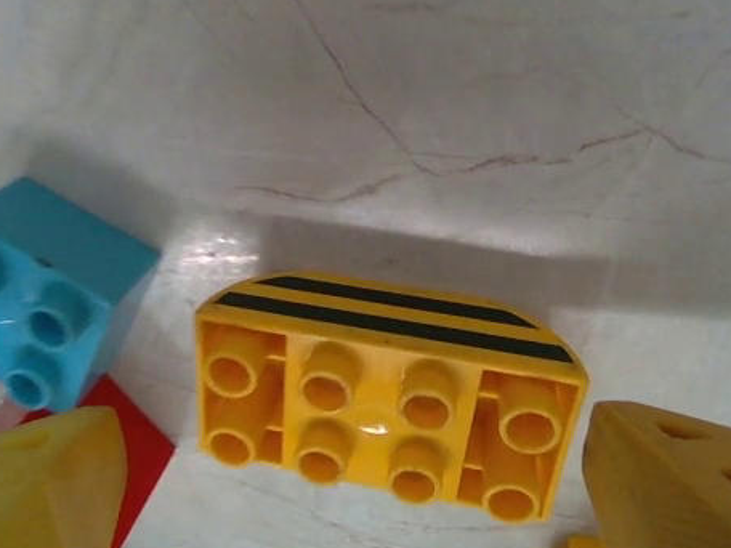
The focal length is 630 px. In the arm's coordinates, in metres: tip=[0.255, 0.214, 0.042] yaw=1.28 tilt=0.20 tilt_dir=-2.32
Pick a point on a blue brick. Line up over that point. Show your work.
Blue brick: pixel (29, 290)
Going straight down, the gripper lands at: (363, 392)
Offset right in the picture ≈ -0.058 m
Offset up in the picture ≈ 0.014 m
Picture right, in the arm's axes = (cos(yaw), sin(yaw)) = (cos(1.28), sin(1.28)) = (0.287, 0.958)
Picture up, in the arm's axes = (-sin(yaw), cos(yaw)) = (-0.958, 0.287)
Move = offset right · picture right + offset up · picture up = -0.058 · (0.287, 0.958) + 0.014 · (-0.958, 0.287) = (-0.030, -0.052) m
New position = tip + move = (0.255, 0.214) + (-0.030, -0.052) = (0.225, 0.162) m
Distance to move = √((-0.030)² + (-0.052)²) = 0.060 m
Lined up before the move (within 0.02 m)? 0.060 ≥ 0.02, so no
